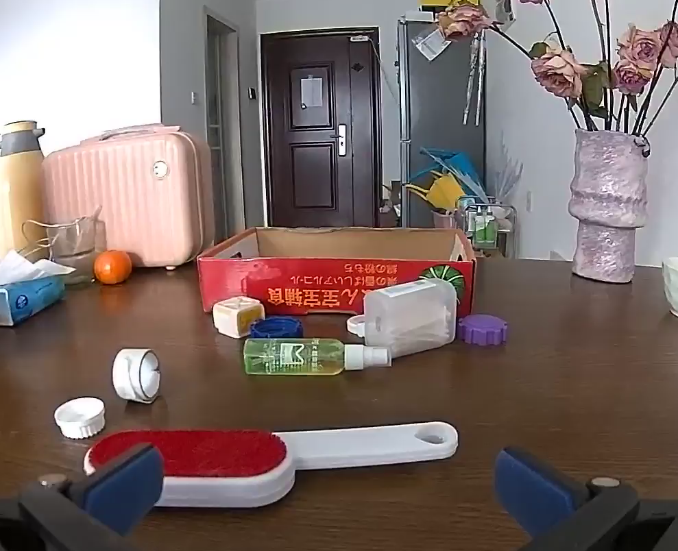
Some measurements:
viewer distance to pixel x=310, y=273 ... 22.9 inches
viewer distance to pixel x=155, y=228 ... 32.4 inches
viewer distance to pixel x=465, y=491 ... 11.1 inches
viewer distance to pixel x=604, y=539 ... 2.5 inches
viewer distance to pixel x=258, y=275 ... 23.4 inches
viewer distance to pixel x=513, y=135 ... 92.7 inches
